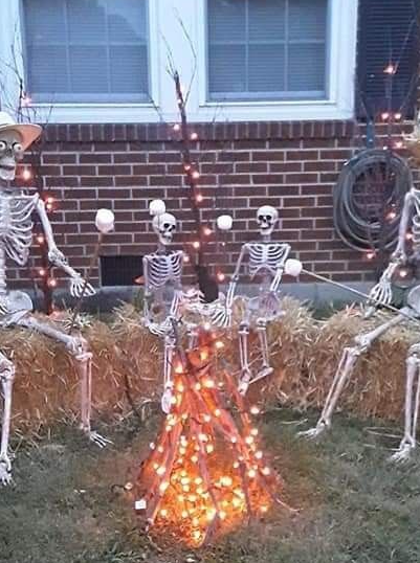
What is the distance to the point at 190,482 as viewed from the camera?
2.96 m

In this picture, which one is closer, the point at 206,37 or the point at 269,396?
the point at 269,396

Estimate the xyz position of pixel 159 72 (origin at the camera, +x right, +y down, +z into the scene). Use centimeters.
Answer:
(-32, -133, 553)

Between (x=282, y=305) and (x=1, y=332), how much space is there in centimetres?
136

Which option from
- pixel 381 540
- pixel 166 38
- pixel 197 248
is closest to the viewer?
pixel 381 540

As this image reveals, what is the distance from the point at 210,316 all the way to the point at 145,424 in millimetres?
678

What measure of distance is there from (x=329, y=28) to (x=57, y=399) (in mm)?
3155

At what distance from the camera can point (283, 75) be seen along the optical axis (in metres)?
5.69

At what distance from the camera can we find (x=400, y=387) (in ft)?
12.5

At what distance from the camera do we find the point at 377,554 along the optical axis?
271cm

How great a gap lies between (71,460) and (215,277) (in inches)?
54.2

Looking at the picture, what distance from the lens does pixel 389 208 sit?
17.8ft

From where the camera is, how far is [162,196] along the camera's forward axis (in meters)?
5.67

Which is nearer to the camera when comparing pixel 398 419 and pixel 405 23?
pixel 398 419

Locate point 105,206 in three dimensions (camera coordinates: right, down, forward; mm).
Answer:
(-694, -491, 5636)

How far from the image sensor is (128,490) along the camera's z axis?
10.1ft

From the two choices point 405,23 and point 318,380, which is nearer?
point 318,380

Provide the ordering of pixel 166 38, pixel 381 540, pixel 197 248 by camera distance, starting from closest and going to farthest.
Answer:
1. pixel 381 540
2. pixel 197 248
3. pixel 166 38

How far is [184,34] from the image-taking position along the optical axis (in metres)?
5.50

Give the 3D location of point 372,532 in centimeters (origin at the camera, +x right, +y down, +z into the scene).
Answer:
(56, 86, 282)

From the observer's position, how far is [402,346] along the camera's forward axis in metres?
3.73

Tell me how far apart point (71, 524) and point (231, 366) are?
1308 mm

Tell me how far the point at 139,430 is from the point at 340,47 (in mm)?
3071
